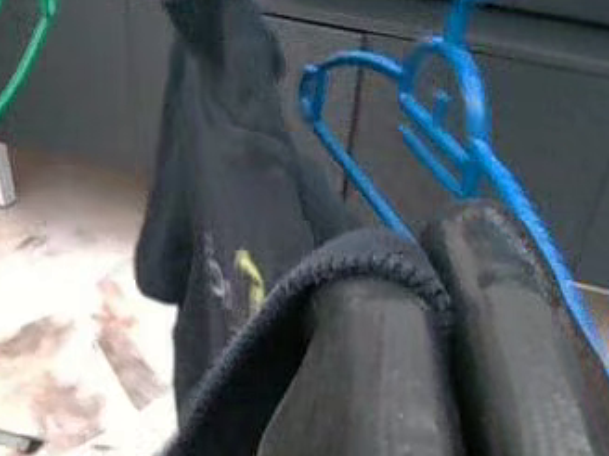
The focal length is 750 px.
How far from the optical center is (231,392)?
0.279 feet

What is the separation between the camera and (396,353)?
66mm

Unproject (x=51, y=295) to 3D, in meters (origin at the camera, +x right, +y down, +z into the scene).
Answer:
(-0.472, 0.128, 1.394)

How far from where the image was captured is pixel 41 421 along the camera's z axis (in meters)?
1.13

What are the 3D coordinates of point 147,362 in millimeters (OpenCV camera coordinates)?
(-268, 230, 1266)

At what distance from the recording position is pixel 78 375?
1.22 meters

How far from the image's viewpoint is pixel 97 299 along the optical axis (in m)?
1.40

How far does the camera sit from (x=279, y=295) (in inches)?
3.16

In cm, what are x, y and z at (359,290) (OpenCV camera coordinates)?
(0.5, 0.6, 7.5)

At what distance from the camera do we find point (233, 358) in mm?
84

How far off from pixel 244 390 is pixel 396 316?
0.02m

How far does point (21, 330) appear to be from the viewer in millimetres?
1300

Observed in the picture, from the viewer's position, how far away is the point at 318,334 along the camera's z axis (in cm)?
7.3
